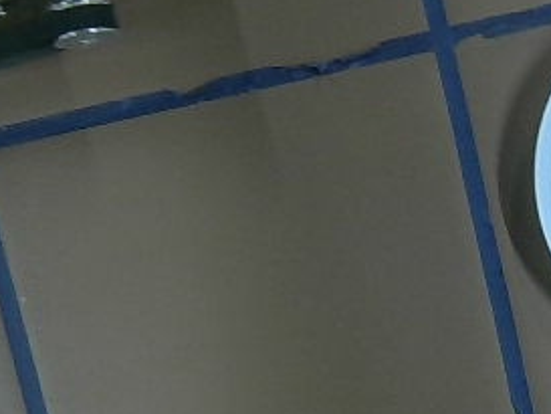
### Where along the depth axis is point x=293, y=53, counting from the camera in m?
0.474

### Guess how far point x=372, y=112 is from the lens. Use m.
0.470

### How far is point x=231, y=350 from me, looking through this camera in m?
0.478

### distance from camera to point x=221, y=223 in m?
0.478

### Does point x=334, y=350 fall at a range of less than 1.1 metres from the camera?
Yep.

